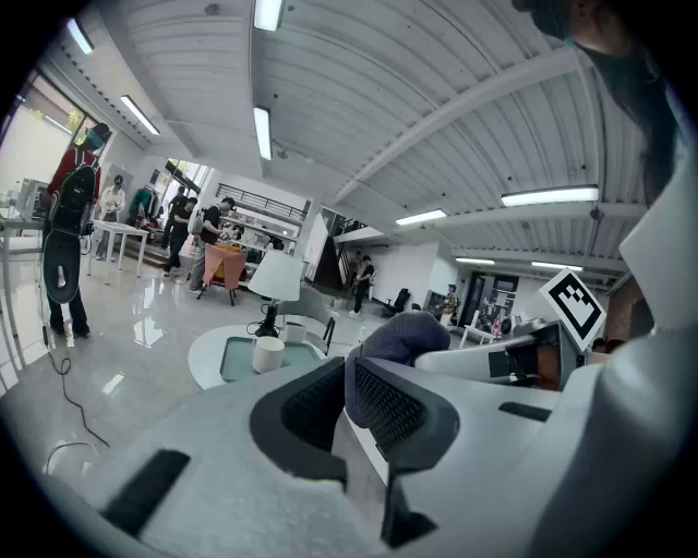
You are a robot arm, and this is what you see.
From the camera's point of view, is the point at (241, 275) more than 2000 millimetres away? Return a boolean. True
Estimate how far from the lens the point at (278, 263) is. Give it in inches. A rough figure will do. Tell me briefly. Relative to the camera, the point at (278, 263) sits at a depth of 23 inches.
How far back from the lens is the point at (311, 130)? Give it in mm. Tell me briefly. In camera coordinates, the point at (311, 130) has a depth of 1845 millimetres.
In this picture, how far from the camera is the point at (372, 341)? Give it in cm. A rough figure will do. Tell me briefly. The point at (372, 341) appears at a camera distance of 14 centimetres.
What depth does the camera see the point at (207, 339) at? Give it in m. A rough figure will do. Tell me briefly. From where the picture was taken, the point at (207, 339) is about 0.45 metres away.
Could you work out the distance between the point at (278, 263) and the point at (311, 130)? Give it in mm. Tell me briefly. As the crow flies, the point at (278, 263) to the point at (311, 130) is 2419 millimetres.
